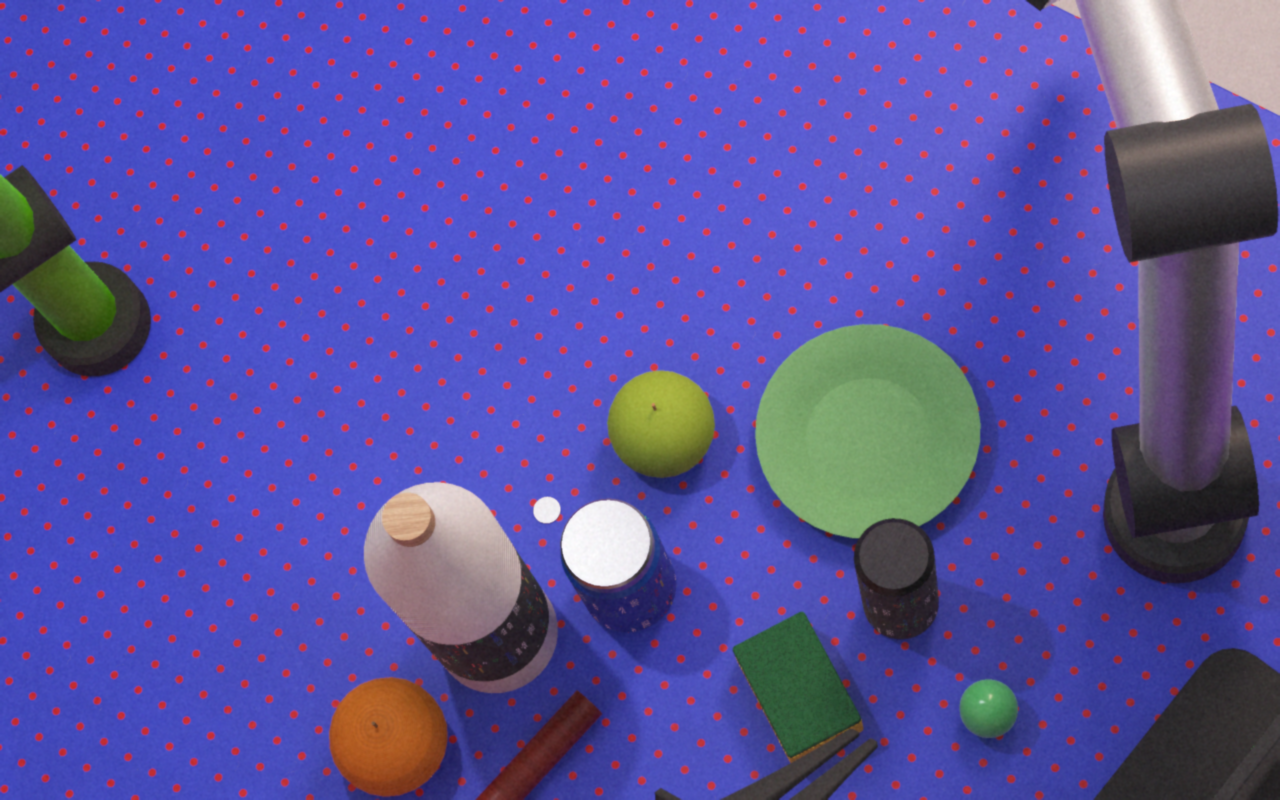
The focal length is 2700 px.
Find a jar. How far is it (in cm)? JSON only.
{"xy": [617, 565], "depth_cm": 180.2}
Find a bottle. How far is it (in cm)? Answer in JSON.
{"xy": [461, 587], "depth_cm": 168.2}
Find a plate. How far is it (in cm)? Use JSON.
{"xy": [867, 429], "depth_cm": 193.3}
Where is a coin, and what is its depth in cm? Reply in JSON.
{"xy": [547, 510], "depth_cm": 194.7}
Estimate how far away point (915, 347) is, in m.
1.932
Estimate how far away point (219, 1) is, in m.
2.112
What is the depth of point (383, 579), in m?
1.688
